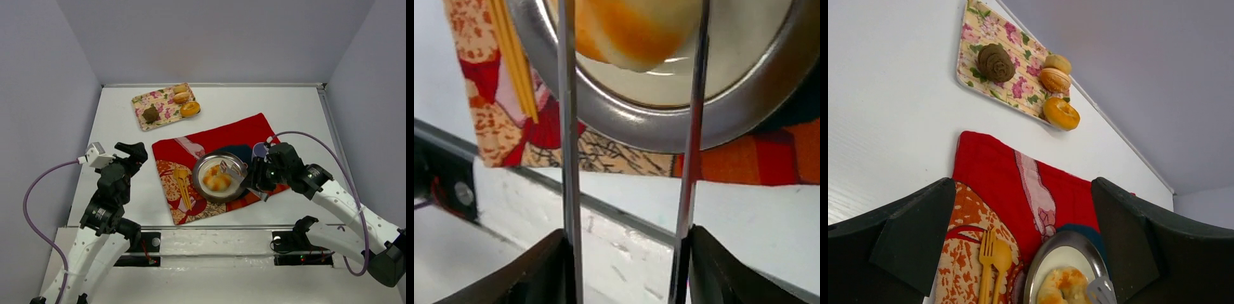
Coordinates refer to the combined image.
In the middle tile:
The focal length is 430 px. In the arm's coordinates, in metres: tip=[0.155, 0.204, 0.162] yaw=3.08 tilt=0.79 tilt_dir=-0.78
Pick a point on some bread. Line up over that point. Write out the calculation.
Bread: pixel (632, 3)
Going straight down, the gripper lands at: (771, 143)
Gap right in the picture ≈ -0.049 m
Gap up in the picture ≈ 0.075 m
Picture right, in the arm's axes = (cos(yaw), sin(yaw)) = (cos(3.08), sin(3.08)) = (-0.998, 0.062)
Picture up, in the arm's axes = (-sin(yaw), cos(yaw)) = (-0.062, -0.998)
Move = gap right · picture right + gap up · picture up = -0.049 · (-0.998, 0.062) + 0.075 · (-0.062, -0.998) = (0.044, -0.078) m
Goal = tip + move = (0.155, 0.204) + (0.044, -0.078) = (0.199, 0.126) m
Length of the move = √(0.044² + (-0.078)²) = 0.090 m
Lined up to begin with (within 0.02 m)? 0.090 ≥ 0.02, so no
